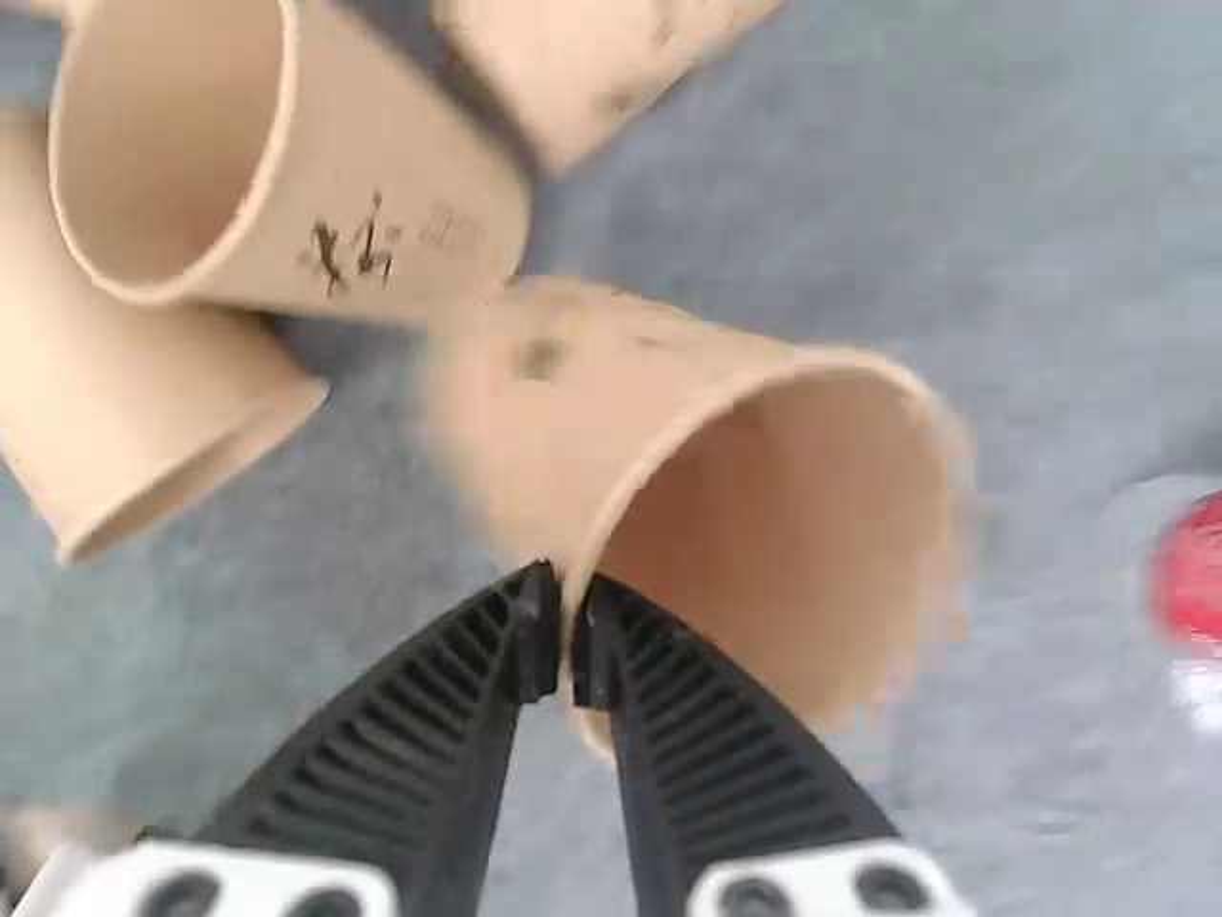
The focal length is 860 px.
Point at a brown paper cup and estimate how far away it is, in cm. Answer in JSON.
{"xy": [371, 224], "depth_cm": 18.0}
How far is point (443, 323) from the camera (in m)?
0.249
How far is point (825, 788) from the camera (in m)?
0.089
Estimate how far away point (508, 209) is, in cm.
24.3
